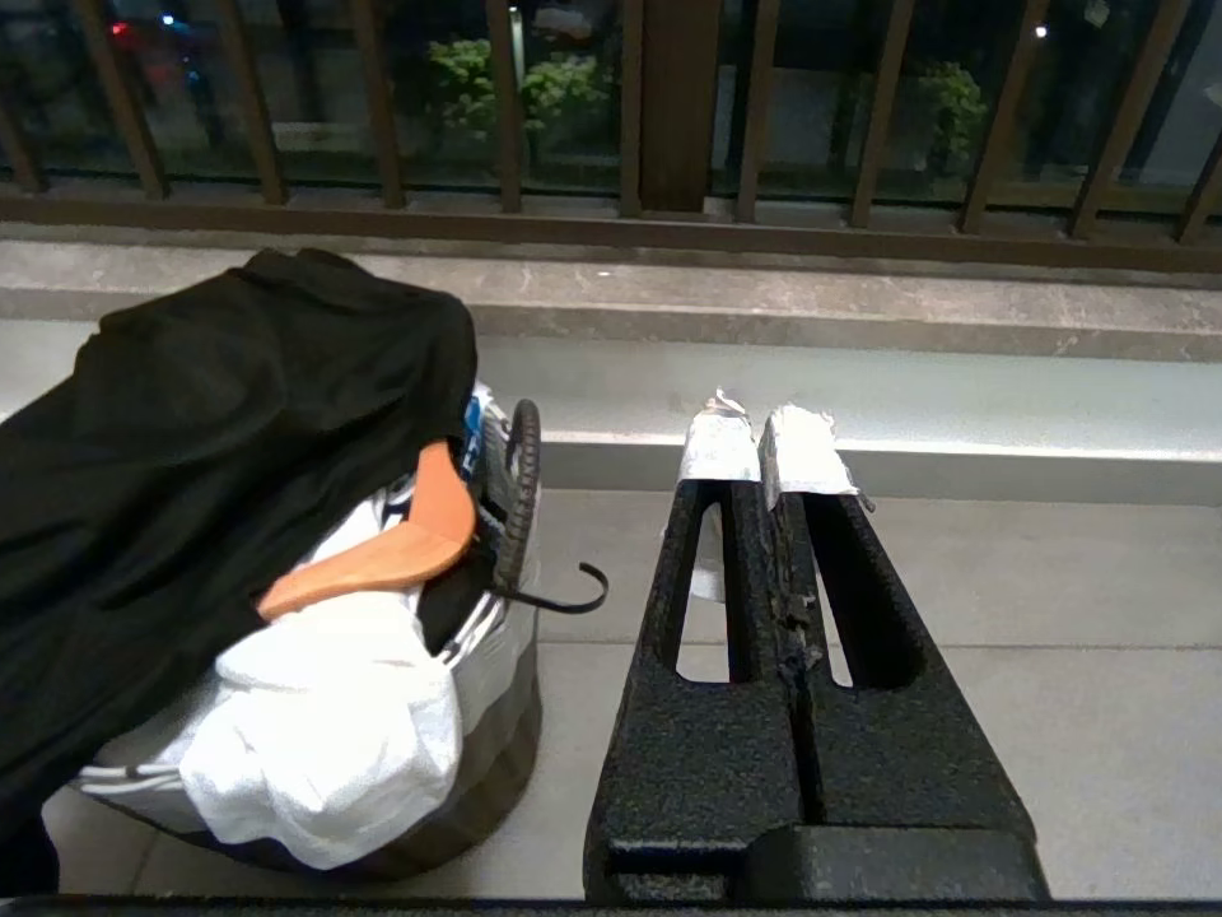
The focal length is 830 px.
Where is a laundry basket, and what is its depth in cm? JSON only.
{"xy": [488, 653], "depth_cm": 48.1}
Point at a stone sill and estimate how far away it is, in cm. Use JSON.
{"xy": [680, 297], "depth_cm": 85.5}
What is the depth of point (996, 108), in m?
0.814
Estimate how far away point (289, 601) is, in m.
0.454
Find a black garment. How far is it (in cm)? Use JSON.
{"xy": [261, 392], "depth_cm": 50.8}
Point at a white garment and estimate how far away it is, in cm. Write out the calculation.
Location: (323, 746)
Edges: (272, 623), (367, 854)
Size in pixels = sqrt((367 - 272)^2 + (854 - 623)^2) = 250 px
Physical size: about 12.6 cm
Depth = focal length * physical size / size in pixels = 830 * 12.6 / 250 = 41.8 cm
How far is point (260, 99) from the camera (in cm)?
80.4
